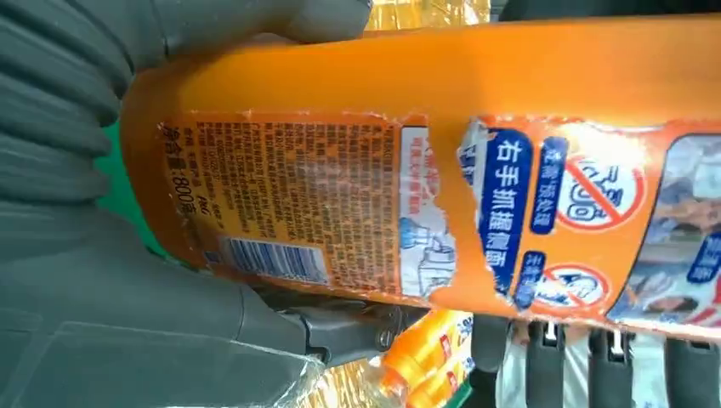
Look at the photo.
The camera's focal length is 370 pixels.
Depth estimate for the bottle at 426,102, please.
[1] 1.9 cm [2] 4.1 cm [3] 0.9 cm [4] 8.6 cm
[4]
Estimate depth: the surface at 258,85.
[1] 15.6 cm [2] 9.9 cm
[2]
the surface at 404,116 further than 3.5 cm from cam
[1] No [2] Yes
[2]
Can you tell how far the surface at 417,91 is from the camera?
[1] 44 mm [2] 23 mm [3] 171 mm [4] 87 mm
[4]
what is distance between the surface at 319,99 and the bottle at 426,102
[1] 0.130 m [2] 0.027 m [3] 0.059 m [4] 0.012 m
[2]
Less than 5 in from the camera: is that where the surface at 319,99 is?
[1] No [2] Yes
[2]
